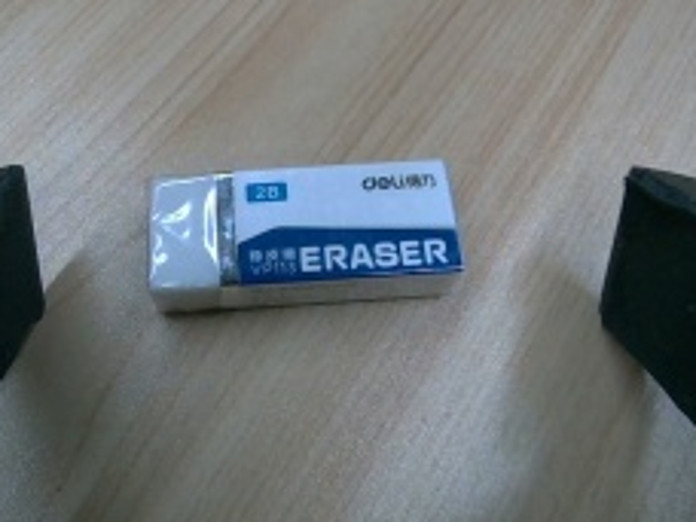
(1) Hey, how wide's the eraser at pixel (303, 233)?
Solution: 1.9 centimeters
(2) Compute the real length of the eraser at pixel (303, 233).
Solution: 4.2 centimeters
